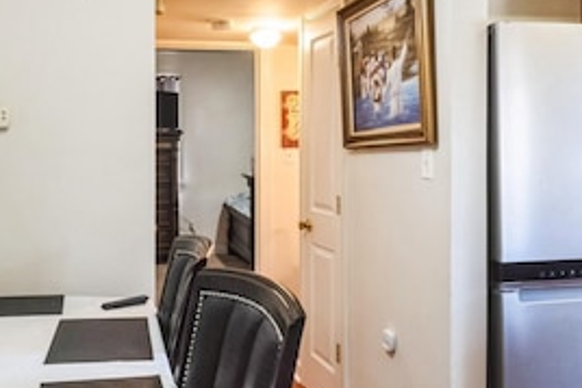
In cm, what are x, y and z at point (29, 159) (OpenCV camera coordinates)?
(-106, -14, 245)

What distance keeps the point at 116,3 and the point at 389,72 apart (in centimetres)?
113

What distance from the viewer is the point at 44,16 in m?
2.42

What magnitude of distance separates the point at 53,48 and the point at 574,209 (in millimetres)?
1990

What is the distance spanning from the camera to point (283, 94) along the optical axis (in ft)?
14.0

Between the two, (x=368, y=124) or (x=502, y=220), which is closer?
(x=502, y=220)

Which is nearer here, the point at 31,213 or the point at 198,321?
the point at 198,321

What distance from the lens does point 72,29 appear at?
8.06ft

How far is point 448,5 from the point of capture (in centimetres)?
214

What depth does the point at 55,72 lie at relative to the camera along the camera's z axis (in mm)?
2451

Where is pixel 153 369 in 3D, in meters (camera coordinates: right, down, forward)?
(-0.34, 0.42, 1.54)

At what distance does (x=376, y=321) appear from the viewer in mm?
2725

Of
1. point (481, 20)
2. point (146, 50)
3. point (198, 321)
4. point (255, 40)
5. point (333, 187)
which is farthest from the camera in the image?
point (255, 40)

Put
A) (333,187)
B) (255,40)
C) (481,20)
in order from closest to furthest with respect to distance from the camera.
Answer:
(481,20) → (333,187) → (255,40)

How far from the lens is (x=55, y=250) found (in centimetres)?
251

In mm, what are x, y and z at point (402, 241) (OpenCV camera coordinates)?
(396, 167, 2481)

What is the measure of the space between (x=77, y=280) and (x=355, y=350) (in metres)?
1.26

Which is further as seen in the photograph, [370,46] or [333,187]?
[333,187]

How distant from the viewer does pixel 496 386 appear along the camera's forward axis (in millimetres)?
2289

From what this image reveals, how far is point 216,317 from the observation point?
4.81ft

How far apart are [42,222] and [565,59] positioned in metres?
2.00

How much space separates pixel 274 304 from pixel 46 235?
5.04 feet

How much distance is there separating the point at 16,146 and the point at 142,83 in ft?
1.86
